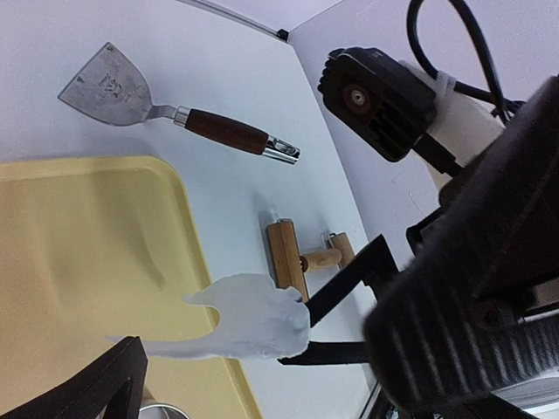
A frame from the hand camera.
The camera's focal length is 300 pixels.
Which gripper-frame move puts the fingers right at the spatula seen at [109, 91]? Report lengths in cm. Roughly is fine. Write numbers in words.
left by fifteen centimetres, then up by eight centimetres, then forward by nineteen centimetres

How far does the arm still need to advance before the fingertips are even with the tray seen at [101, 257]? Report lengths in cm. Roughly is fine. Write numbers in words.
nine centimetres

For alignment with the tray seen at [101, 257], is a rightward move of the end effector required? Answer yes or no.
no

